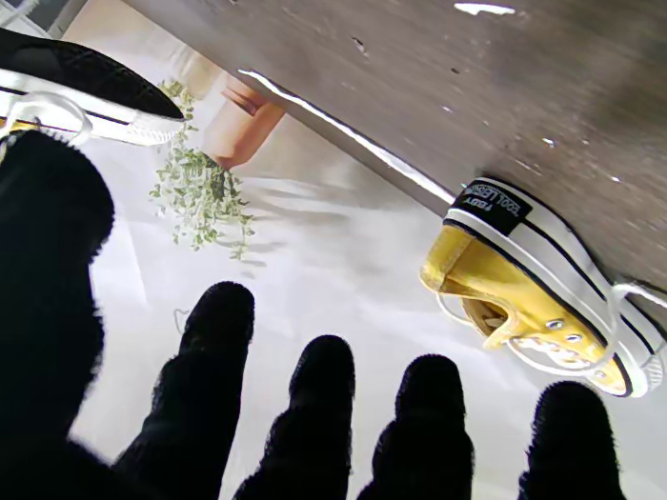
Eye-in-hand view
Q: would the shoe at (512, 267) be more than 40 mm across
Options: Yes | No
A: Yes
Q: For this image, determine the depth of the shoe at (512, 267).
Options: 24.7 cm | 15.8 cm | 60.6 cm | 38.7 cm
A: 24.7 cm
